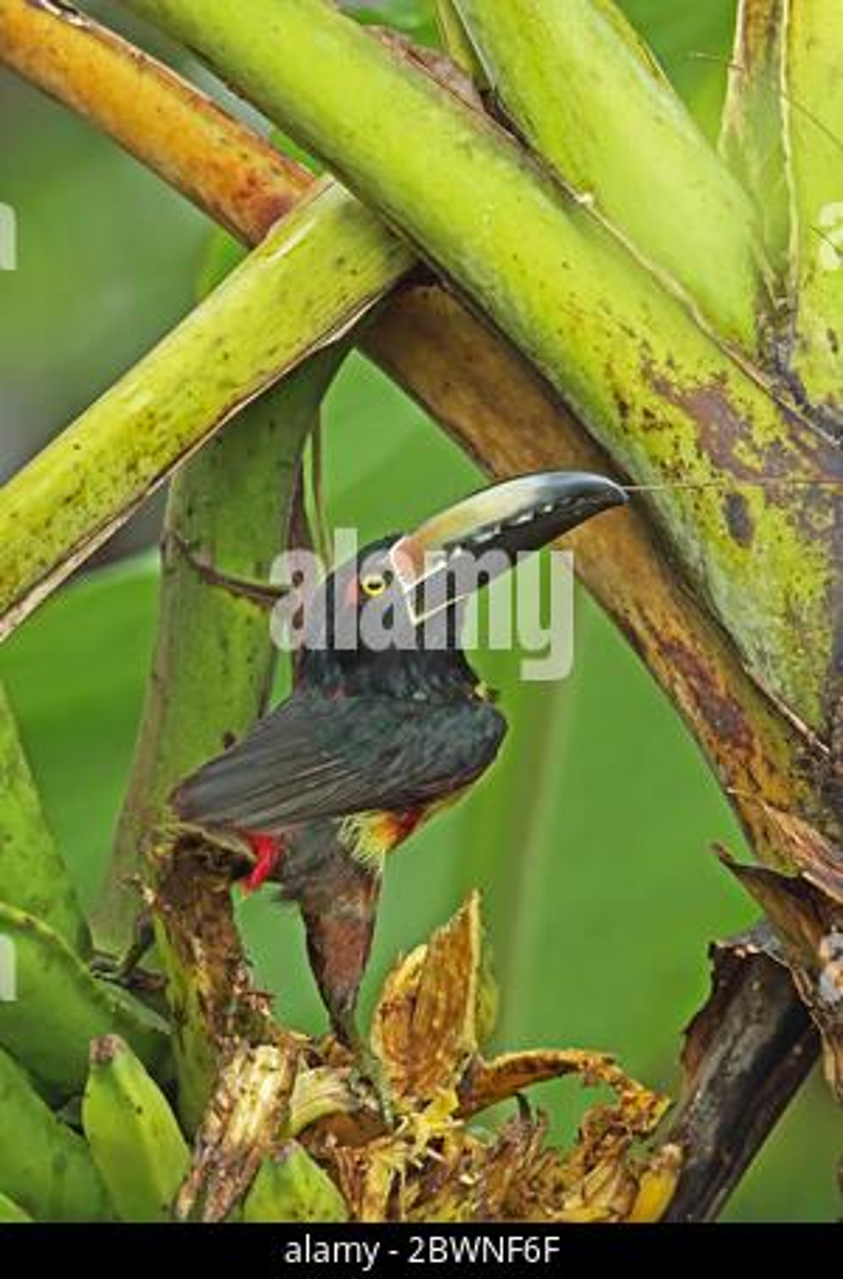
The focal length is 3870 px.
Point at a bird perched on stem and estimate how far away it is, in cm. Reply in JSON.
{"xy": [380, 721], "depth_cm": 164.9}
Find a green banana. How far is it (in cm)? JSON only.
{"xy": [133, 1134], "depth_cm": 156.9}
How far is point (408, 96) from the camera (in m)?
1.611
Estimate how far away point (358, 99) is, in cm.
160.1
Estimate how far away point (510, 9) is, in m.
1.624
